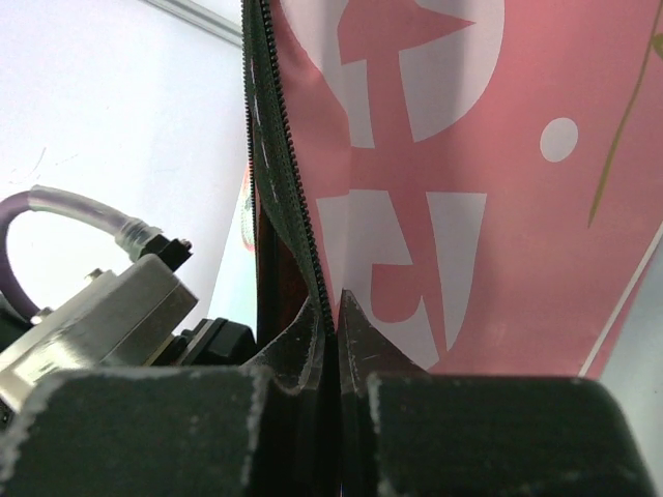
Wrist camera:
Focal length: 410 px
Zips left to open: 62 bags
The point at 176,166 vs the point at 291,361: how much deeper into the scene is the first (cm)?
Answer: 69.9 cm
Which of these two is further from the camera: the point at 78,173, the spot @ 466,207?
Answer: the point at 78,173
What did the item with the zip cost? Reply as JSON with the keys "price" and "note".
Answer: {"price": null, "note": "The photo can't show what it cost."}
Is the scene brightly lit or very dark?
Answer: Brightly lit
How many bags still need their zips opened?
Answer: 62 bags
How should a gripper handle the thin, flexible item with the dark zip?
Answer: Grip it gently and pull slowly so the material doesn't tear or snag in the zip teeth.
